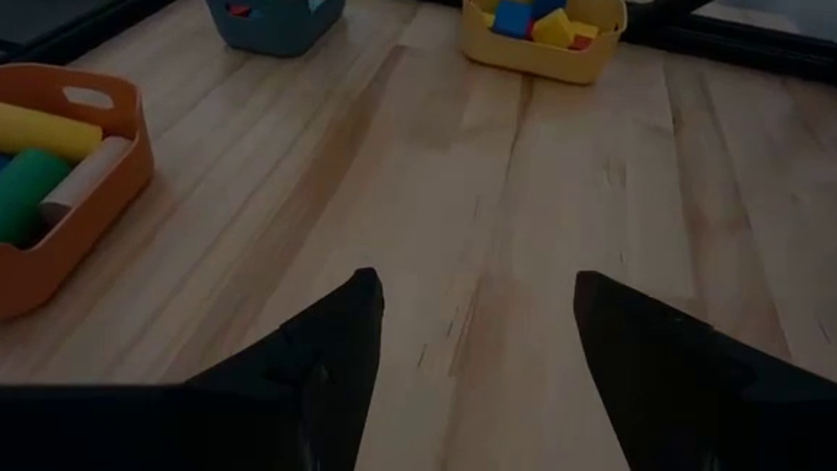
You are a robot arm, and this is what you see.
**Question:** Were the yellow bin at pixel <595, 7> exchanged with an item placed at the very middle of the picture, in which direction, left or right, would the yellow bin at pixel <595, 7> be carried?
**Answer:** left

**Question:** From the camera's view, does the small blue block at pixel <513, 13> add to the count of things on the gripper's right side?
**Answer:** yes

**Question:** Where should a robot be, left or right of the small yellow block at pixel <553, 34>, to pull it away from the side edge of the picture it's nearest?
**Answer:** left

